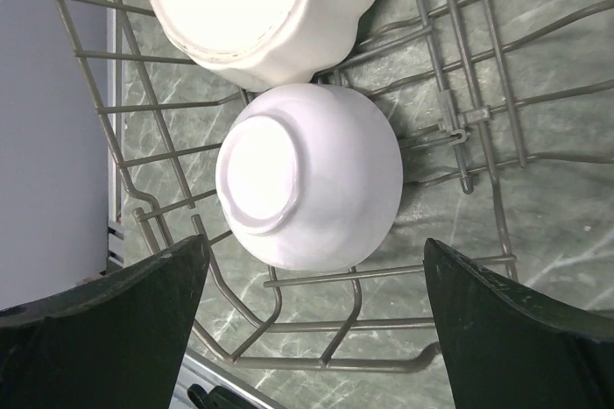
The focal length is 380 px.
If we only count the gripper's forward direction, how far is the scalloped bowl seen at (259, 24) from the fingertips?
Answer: Roughly 3.9in.
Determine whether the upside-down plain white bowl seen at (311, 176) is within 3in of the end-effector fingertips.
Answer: Yep.
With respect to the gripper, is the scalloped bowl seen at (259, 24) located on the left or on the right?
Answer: Left.
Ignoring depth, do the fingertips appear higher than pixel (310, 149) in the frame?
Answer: Nope.
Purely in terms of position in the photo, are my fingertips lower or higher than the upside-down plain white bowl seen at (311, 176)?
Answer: Lower.
